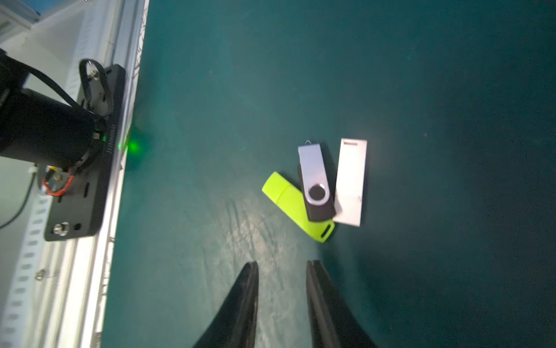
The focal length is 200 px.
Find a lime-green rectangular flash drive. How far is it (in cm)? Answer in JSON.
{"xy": [281, 191], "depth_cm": 15.1}
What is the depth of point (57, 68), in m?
0.314
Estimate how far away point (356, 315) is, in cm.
12.3
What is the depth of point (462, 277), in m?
0.114
